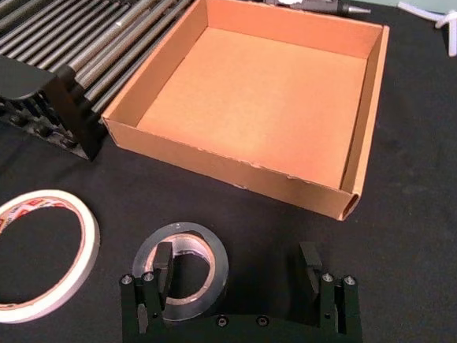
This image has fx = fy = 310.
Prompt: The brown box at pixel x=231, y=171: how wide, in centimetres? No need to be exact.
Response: about 20 cm

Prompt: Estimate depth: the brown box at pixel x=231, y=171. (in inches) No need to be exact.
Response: about 9 in

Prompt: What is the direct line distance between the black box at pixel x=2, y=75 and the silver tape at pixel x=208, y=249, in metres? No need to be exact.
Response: about 0.18 m

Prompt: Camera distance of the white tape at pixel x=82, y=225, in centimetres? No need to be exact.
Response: about 22 cm

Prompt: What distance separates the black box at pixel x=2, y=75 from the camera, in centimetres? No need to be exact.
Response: about 21 cm

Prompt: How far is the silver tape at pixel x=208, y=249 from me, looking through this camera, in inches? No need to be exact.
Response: about 8 in

